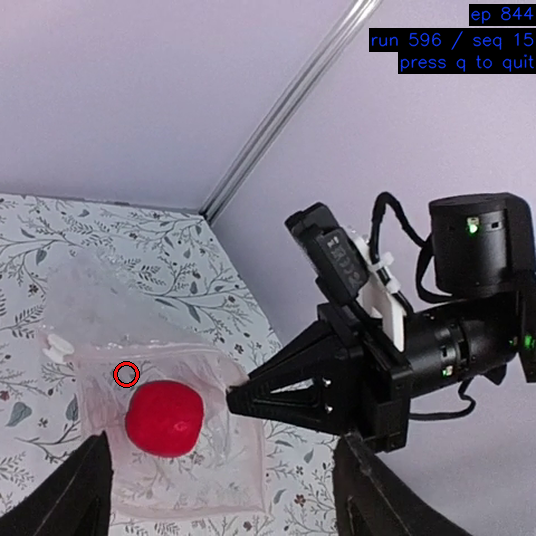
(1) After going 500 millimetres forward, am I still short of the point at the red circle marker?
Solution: No.
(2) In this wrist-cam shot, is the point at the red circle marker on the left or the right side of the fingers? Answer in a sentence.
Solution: Horizontally, the point at the red circle marker is offset from the gripper to the left.
